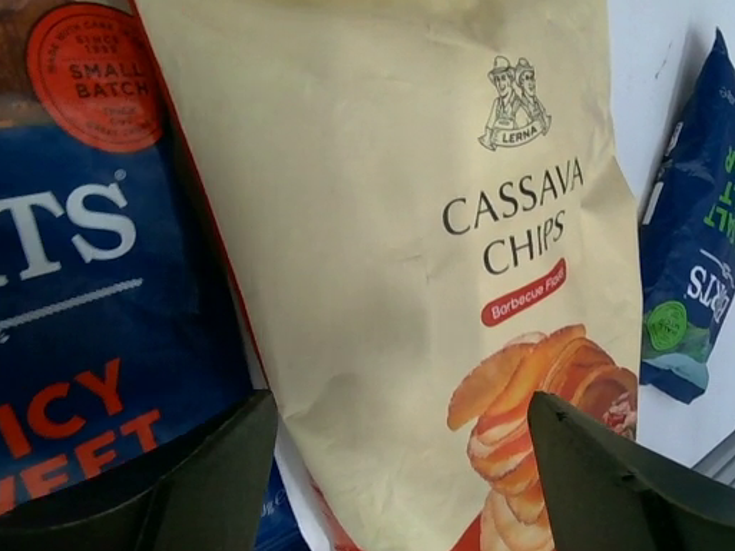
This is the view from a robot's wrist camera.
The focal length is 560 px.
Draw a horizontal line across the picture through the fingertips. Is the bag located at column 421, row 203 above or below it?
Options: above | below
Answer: above
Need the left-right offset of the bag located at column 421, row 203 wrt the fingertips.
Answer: 0.4 centimetres right
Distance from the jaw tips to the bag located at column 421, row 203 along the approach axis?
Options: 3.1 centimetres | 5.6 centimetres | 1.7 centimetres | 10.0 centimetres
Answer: 5.6 centimetres
